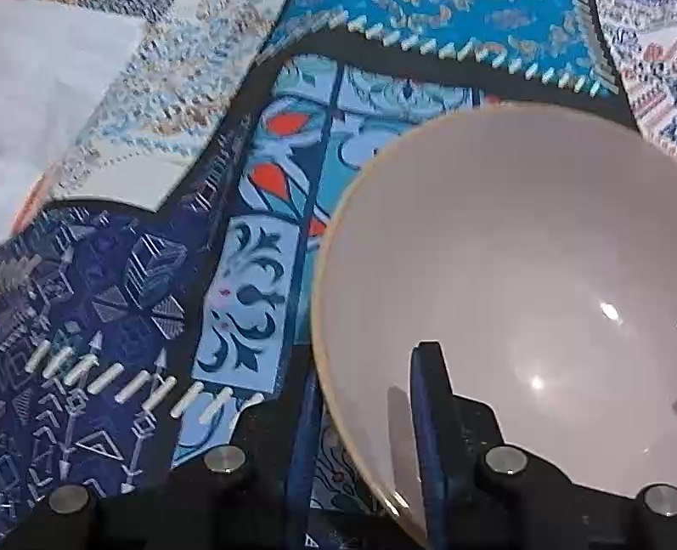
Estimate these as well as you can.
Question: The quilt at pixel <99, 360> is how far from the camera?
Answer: ~0.157 m

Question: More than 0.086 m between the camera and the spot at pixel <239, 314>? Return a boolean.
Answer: True

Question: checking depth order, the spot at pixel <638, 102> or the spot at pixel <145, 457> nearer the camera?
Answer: The spot at pixel <145, 457>

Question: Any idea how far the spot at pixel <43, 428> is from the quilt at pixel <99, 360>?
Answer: ~0.032 m

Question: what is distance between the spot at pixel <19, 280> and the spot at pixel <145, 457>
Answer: ~0.087 m

